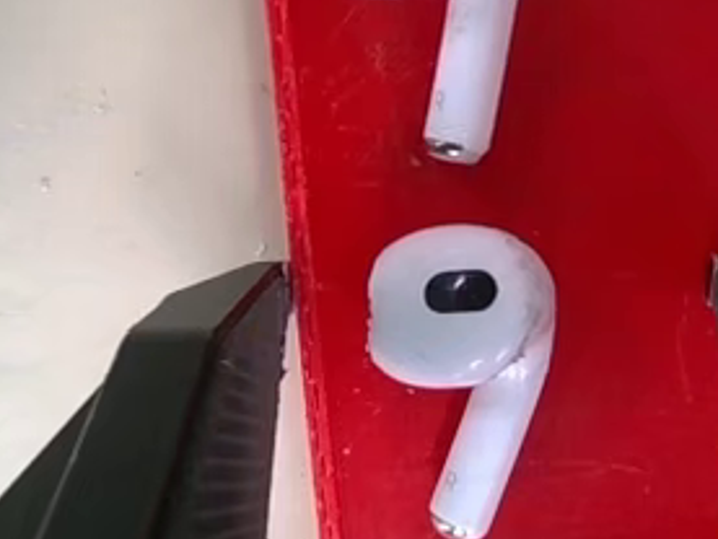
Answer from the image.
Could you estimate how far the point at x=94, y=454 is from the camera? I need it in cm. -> 7.0 cm
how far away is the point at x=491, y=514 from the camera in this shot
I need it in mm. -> 110 mm
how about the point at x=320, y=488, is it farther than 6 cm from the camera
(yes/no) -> yes
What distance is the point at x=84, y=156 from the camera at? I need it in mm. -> 119 mm
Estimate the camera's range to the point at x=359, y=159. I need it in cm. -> 11.4 cm
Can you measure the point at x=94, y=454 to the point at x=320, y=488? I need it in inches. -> 2.0 in
